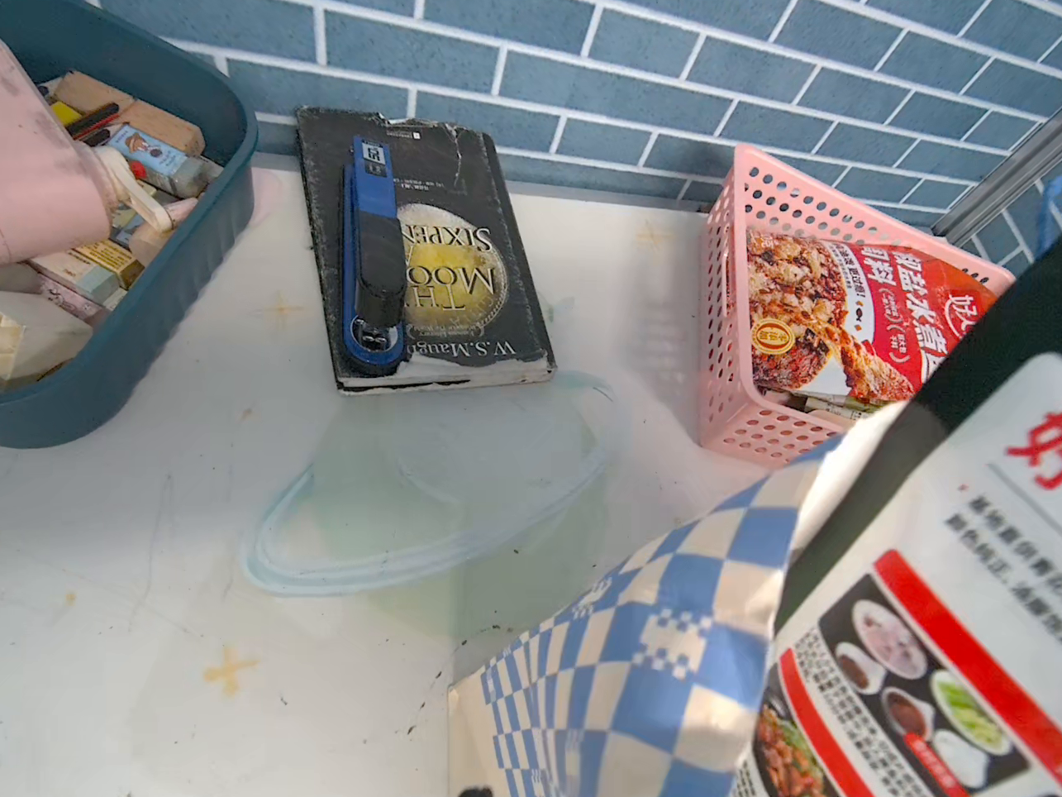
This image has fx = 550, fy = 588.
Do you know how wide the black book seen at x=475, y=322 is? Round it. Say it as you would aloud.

fifteen centimetres

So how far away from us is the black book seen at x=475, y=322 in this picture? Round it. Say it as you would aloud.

thirty-nine centimetres

